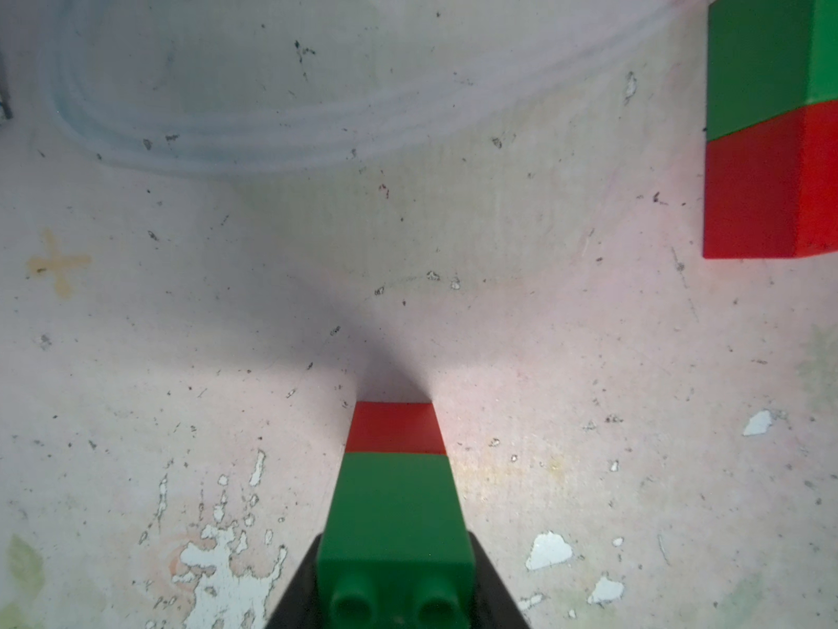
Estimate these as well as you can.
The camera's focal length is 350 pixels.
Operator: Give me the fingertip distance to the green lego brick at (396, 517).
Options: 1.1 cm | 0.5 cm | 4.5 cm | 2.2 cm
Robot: 2.2 cm
